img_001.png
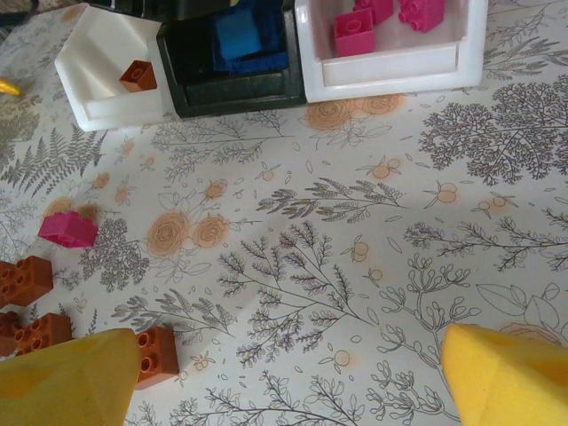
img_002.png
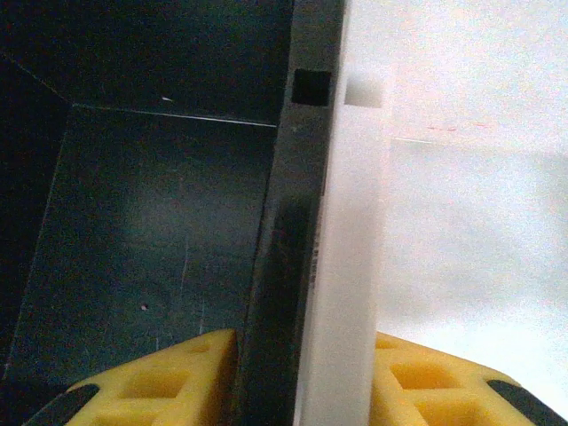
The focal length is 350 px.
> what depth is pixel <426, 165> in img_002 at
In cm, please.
About 14 cm.
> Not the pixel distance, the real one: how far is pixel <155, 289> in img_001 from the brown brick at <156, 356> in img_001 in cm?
About 6 cm.
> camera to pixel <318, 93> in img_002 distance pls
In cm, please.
About 7 cm.
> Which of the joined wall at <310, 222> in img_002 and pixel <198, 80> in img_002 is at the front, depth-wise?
The joined wall at <310, 222> in img_002.
